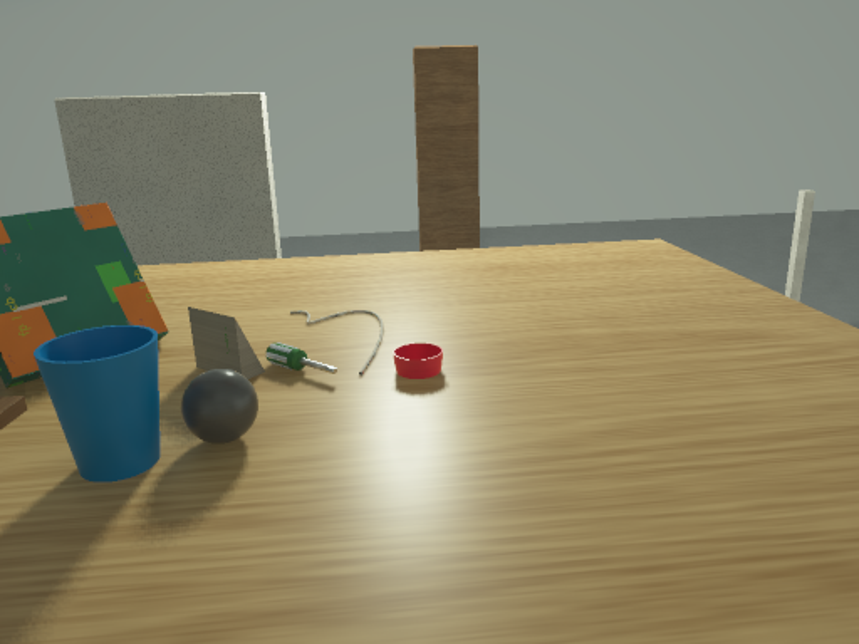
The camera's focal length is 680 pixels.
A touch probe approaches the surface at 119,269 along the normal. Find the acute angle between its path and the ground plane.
33°
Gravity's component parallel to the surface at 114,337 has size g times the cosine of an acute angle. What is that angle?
8°
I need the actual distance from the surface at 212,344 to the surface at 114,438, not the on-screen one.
198 millimeters
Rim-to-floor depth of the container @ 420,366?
18 millimeters
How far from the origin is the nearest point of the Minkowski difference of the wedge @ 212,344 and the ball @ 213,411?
89 millimeters
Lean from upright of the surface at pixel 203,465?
90°
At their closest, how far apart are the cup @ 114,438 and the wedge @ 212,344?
120 millimeters
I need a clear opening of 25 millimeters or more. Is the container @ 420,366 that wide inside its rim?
Yes
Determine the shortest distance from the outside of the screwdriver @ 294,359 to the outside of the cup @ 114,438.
159 millimeters
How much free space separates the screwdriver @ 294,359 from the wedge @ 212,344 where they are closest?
14 millimeters
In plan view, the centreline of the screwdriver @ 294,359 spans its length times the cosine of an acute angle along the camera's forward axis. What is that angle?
51°
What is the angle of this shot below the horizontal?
18°
